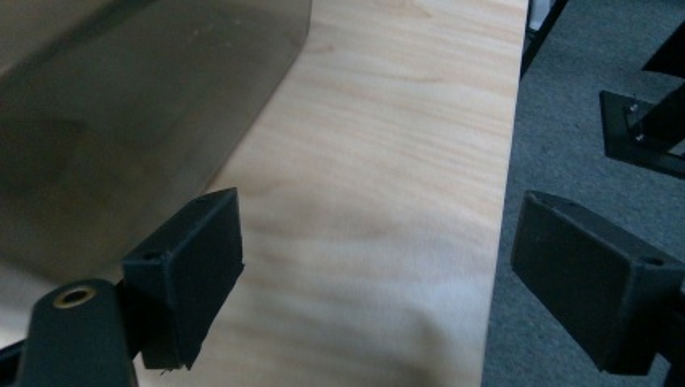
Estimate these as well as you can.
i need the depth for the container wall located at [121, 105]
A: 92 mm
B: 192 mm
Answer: A
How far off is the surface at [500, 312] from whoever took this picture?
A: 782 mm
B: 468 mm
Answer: A
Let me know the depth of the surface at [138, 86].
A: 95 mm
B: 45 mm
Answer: A
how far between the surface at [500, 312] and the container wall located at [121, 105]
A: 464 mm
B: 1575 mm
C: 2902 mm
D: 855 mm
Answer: D
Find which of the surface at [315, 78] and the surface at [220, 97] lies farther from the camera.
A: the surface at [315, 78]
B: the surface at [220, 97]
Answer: A
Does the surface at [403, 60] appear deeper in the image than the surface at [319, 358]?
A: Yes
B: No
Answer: A
